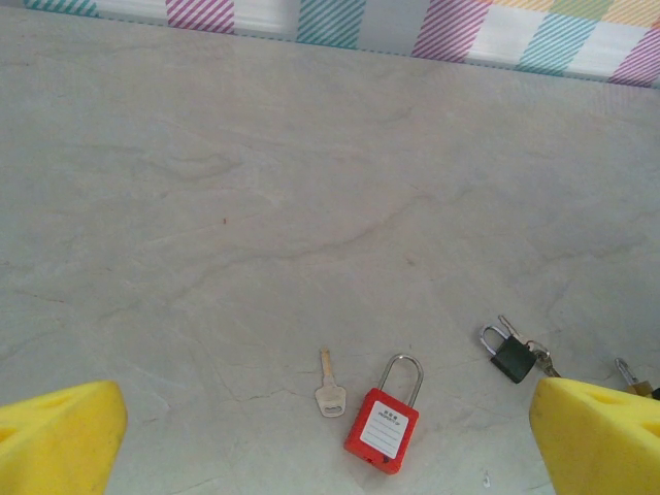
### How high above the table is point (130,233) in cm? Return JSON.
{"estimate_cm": 0.0}

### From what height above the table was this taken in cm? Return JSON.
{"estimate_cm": 31.6}

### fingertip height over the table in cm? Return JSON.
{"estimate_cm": 22.0}

